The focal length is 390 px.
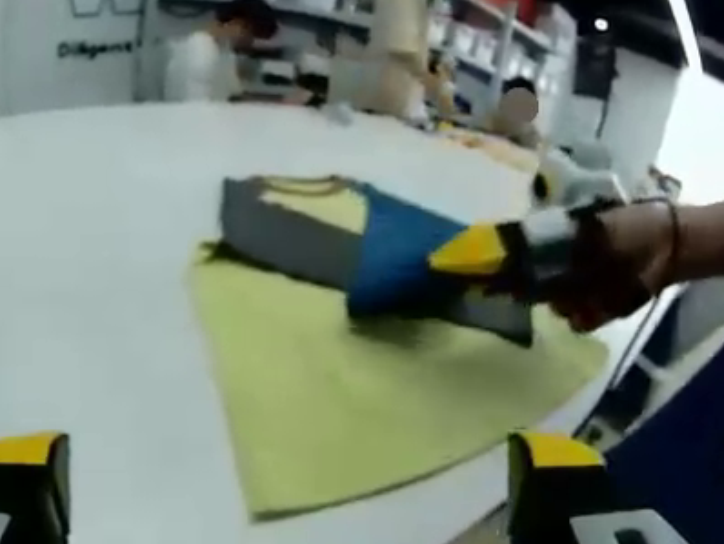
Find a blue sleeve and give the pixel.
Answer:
(397,248)

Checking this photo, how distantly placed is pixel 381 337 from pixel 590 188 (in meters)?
0.204

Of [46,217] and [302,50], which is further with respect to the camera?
[302,50]

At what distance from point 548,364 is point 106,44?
9.325ft

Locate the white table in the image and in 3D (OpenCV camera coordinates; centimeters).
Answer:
(8, 251), at (-33.3, -1.9, 25.4)

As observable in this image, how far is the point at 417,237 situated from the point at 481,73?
12.086 ft

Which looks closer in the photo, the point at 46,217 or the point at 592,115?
the point at 46,217

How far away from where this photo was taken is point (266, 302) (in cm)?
29.4

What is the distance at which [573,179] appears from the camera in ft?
0.873

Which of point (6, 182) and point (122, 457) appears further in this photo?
point (6, 182)

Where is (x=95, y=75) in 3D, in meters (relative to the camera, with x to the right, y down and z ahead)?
(-1.708, -1.343, 1.880)

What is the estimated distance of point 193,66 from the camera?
1.246 meters

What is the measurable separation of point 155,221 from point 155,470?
0.284 meters

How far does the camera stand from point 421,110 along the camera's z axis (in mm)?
1507

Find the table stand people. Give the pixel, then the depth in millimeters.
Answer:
(215, 51), 1288 millimeters

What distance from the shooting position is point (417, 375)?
10.61 inches

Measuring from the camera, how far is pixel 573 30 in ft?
13.181

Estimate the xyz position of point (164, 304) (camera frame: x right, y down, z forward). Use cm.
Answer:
(-14.8, 2.5, 26.4)

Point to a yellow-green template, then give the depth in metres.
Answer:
(370, 388), 0.248 metres

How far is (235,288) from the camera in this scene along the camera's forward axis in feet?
0.981

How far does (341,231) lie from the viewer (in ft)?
1.410
